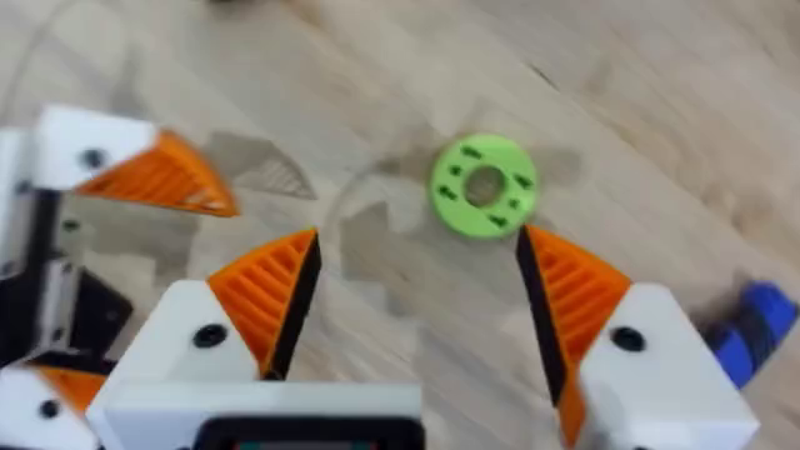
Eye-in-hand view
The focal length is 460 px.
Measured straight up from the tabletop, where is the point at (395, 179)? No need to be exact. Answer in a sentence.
It's 0 in up.
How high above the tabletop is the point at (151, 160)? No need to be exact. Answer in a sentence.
Its height is 7 in.
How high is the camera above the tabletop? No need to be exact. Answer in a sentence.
It's 16 in up.
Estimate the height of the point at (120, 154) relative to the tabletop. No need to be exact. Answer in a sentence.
It's 7 in up.
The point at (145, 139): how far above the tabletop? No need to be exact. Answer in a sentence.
Its height is 7 in.
